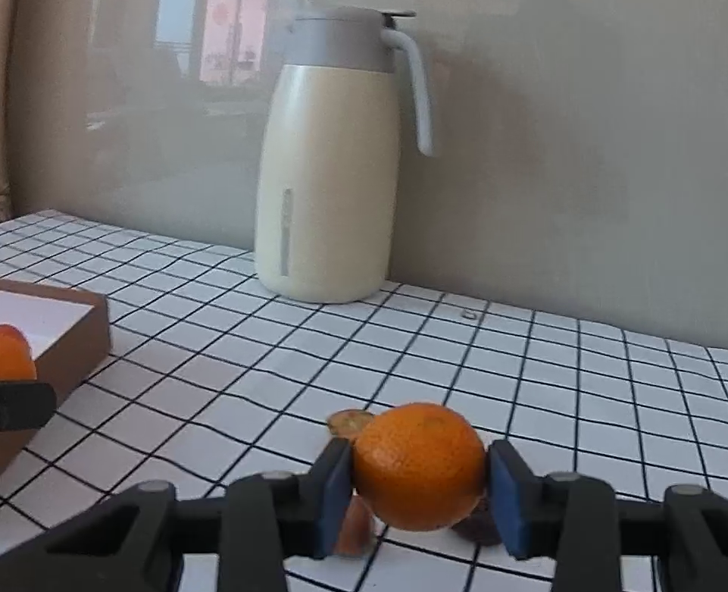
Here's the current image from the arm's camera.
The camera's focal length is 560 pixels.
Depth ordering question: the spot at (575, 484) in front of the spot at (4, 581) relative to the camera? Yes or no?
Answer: no
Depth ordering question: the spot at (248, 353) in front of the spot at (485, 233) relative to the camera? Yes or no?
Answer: yes
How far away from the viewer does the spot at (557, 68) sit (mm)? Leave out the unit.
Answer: 506
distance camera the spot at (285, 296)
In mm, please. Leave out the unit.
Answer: 539
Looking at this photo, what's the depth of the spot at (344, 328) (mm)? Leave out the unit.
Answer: 496
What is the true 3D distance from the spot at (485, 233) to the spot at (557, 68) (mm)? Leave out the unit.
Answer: 189
